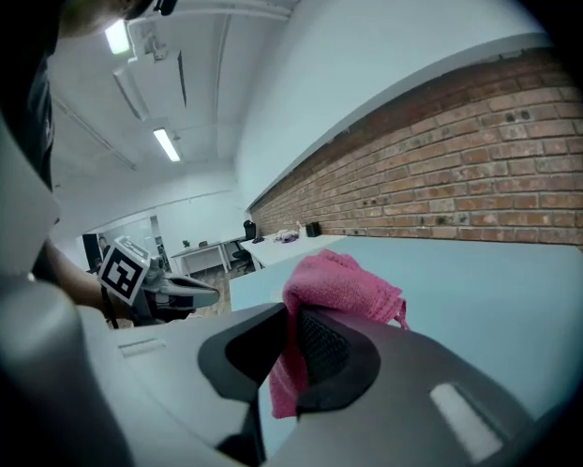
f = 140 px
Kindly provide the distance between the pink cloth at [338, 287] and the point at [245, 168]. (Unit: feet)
10.3
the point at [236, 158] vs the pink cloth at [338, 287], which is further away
point at [236, 158]
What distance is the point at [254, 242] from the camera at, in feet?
5.7
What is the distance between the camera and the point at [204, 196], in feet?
12.3
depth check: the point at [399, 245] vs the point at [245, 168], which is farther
point at [245, 168]
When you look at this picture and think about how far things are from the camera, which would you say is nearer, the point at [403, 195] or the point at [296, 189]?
point at [403, 195]
